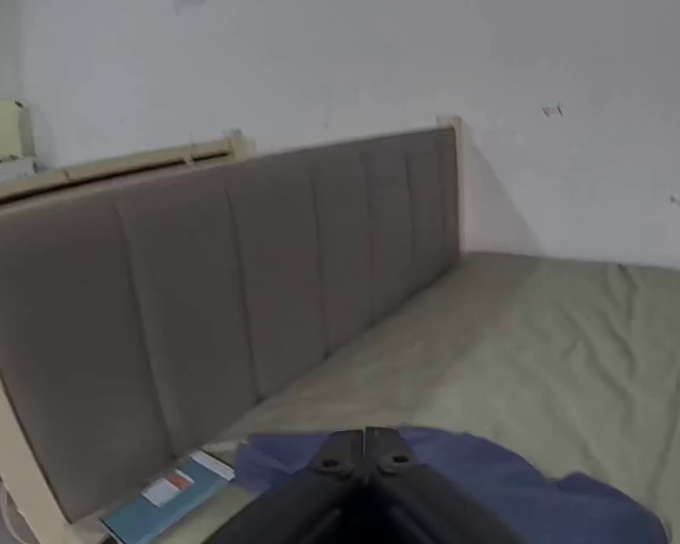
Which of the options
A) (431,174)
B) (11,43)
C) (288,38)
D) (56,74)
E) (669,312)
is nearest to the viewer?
(669,312)

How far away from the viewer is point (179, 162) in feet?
4.753

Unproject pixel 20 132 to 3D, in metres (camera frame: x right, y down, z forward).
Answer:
(-2.407, -1.004, 2.872)

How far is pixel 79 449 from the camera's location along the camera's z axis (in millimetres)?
440

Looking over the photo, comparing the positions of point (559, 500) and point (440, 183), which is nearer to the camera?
point (559, 500)

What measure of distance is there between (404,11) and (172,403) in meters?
1.170

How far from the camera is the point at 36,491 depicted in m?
0.397

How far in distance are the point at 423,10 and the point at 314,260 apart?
2.822 feet

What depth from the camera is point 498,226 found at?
4.073ft

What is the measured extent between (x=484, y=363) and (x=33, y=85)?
3571mm

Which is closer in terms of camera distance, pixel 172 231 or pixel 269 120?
pixel 172 231

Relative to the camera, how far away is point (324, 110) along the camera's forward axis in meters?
1.444

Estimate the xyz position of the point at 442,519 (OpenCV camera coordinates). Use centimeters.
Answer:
(1.8, 4.4, 7.5)

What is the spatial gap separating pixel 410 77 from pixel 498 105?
0.270 metres

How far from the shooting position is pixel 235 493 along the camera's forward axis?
48.8cm

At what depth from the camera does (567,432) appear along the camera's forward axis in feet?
1.725

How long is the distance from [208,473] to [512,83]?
110.8 cm

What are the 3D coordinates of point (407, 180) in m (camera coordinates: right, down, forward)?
(0.141, -0.191, 0.953)

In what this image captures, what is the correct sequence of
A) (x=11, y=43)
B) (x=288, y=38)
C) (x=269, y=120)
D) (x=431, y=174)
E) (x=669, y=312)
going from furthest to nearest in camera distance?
(x=11, y=43) > (x=269, y=120) > (x=288, y=38) > (x=431, y=174) > (x=669, y=312)

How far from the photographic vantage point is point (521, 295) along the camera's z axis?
0.953 metres

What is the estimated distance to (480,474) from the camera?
1.493 feet

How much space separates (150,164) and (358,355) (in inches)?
36.89

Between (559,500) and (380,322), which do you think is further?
(380,322)
